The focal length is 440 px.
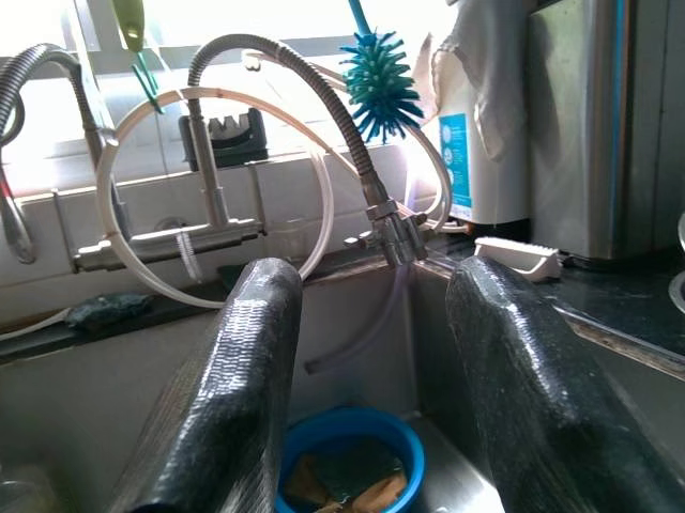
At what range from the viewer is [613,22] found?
1.052 ft

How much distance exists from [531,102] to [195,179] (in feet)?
1.14

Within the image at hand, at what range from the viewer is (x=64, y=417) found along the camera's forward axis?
0.40 metres

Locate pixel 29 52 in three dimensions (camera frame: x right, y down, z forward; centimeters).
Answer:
(-22.2, -14.2, 29.7)

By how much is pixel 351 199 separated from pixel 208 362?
1.518ft

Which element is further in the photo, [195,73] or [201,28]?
[201,28]

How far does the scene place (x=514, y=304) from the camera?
0.250 feet

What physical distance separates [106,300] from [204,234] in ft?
0.37

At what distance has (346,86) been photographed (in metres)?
0.35

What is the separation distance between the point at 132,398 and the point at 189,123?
279 millimetres

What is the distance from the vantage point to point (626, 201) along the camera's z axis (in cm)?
35.0

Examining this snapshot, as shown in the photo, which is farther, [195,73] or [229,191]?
[229,191]

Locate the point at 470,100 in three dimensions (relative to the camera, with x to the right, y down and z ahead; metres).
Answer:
(0.123, -0.152, 0.417)

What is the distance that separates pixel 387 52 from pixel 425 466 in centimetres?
38.4

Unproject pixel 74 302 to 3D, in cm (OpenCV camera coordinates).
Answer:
(-27.9, 5.0, 43.5)

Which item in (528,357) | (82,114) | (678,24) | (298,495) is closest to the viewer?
(528,357)

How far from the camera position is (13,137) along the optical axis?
0.41 m

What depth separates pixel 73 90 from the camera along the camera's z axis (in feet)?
1.34

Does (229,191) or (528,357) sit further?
(229,191)

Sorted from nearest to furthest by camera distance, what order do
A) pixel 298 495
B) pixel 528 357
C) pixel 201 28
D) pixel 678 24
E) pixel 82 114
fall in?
pixel 528 357 < pixel 678 24 < pixel 82 114 < pixel 298 495 < pixel 201 28

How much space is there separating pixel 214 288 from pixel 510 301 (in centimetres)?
40.3

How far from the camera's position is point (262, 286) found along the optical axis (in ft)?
0.28

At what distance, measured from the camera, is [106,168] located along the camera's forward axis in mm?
389
